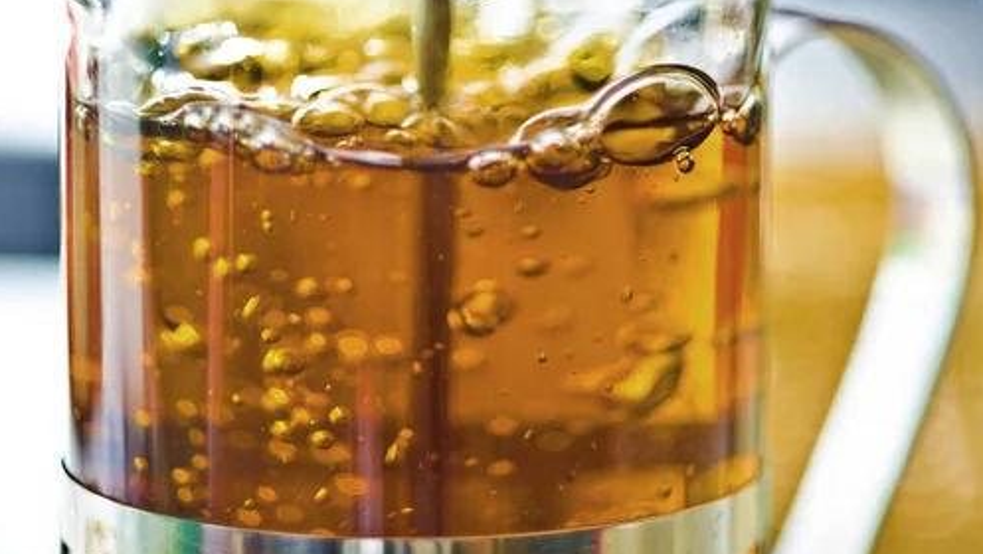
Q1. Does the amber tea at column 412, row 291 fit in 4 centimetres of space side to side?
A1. no

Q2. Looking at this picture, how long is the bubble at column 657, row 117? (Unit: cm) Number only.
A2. 1.8

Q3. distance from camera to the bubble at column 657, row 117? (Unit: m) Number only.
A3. 0.345

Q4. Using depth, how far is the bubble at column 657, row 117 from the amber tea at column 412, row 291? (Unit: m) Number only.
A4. 0.041

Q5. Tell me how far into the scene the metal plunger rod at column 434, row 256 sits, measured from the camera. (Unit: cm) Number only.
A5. 33.6

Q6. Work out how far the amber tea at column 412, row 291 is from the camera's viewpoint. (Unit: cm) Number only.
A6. 33.6

